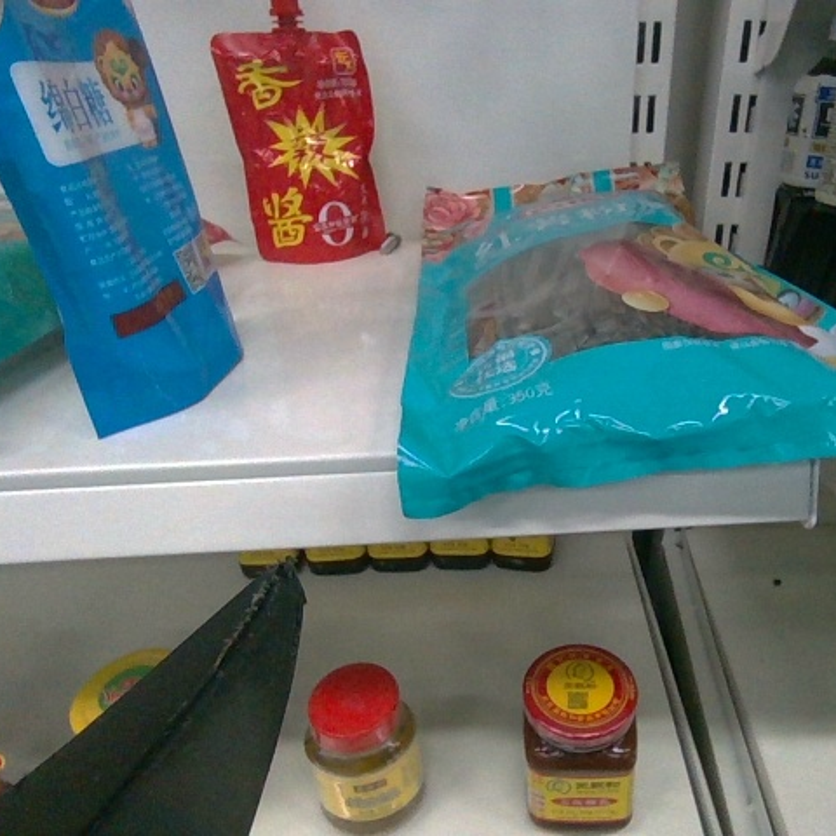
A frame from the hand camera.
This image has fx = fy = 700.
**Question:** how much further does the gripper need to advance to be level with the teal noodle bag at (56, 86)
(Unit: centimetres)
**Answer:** Ignoring sideways offset, the teal noodle bag at (56, 86) is ahead of the fingertips along the tool axis by 20.7 cm.

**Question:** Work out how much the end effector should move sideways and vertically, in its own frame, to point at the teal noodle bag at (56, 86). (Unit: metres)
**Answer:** The alignment correction needed for the teal noodle bag at (56, 86) in the end effector's frame is 0.175 m left and 0.050 m up.

